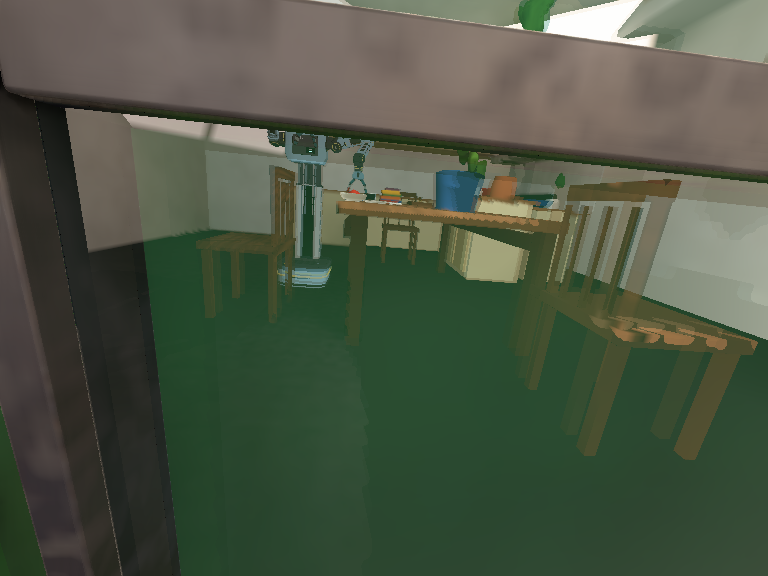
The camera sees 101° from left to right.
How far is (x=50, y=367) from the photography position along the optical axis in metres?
0.120

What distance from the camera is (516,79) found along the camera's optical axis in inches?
4.07

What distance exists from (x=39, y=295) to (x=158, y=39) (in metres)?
0.098

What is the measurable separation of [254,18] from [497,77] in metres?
0.078

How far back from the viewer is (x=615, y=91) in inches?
4.16

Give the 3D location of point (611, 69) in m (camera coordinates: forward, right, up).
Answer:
(0.104, 0.075, 0.072)

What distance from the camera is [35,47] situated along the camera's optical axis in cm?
9.5

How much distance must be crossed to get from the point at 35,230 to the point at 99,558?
156mm

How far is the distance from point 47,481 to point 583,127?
0.249 meters

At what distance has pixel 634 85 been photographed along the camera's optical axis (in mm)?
106

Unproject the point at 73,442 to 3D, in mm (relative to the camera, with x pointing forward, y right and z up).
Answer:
(132, -130, -65)

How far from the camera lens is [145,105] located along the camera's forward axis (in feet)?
0.330

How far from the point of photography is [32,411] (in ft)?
0.400

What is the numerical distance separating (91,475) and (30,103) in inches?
5.98

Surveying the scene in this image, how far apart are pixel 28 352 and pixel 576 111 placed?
0.696ft

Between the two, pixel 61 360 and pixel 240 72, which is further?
pixel 61 360

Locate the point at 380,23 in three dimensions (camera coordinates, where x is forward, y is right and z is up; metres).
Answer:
(0.097, -0.001, 0.081)

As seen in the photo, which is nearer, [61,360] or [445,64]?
[445,64]

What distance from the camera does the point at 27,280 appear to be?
4.31 inches

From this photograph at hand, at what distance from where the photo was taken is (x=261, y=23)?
96 millimetres

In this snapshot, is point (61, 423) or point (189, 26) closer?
point (189, 26)
